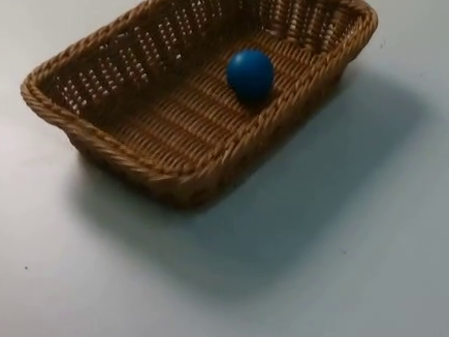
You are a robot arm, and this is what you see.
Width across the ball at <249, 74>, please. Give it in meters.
0.045 m
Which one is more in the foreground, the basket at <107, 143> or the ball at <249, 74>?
the basket
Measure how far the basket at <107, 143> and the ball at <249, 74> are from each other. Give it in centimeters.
15.8 cm
